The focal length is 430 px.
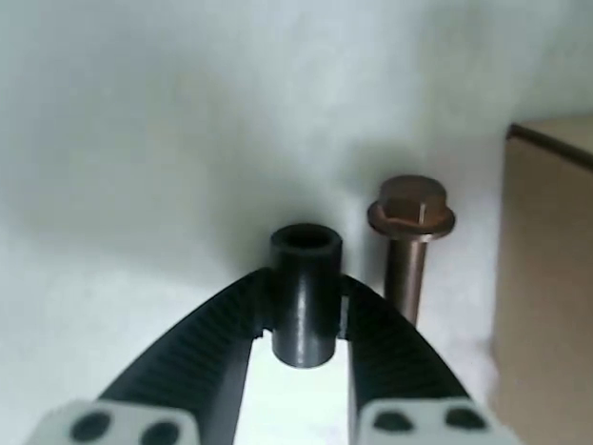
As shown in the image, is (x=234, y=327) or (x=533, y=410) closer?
(x=234, y=327)

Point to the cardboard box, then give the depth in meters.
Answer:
(555,283), 0.118 meters

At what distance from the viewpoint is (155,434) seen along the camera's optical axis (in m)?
0.074

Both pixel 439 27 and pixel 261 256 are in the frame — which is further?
pixel 261 256

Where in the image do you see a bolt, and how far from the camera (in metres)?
(411,246), 0.122 metres

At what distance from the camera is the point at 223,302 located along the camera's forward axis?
11.6 centimetres

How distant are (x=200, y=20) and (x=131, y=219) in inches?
2.47

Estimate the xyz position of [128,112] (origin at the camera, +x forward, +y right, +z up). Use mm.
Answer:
(122, -47, 31)

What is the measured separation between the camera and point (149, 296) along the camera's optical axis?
0.489 feet

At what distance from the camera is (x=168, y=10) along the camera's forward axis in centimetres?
11.0

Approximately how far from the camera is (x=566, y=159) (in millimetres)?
103

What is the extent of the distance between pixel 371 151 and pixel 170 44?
6.1 cm

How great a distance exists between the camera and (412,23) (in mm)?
109

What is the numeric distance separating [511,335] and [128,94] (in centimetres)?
14.2

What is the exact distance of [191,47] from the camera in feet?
0.374

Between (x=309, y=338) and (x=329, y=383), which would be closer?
(x=309, y=338)

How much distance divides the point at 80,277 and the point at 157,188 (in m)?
0.044

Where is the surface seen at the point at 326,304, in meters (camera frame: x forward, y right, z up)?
(0.123, 0.008, -0.024)

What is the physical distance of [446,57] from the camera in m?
0.112

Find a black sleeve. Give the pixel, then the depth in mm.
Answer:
(305,321), 123 mm
